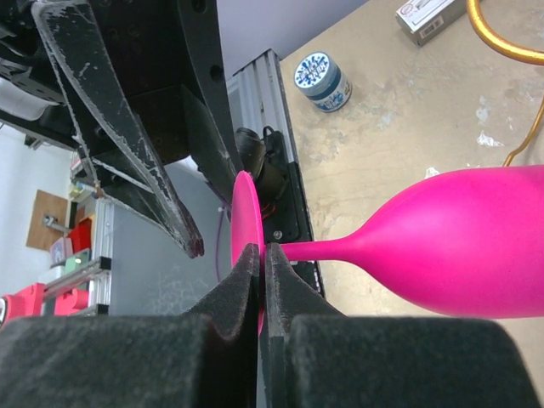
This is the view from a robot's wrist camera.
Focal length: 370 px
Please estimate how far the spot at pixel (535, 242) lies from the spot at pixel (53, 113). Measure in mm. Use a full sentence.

The straight-line distance between the spot at pixel (535, 242) and the spot at pixel (53, 113) is 538 millimetres.

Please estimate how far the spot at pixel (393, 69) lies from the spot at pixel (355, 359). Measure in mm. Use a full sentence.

The straight-line distance between the spot at pixel (393, 69) and the spot at pixel (355, 359) is 580 millimetres.

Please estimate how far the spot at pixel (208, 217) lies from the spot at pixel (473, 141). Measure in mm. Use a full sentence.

The straight-line distance between the spot at pixel (208, 217) and the spot at pixel (473, 141) is 437 millimetres.

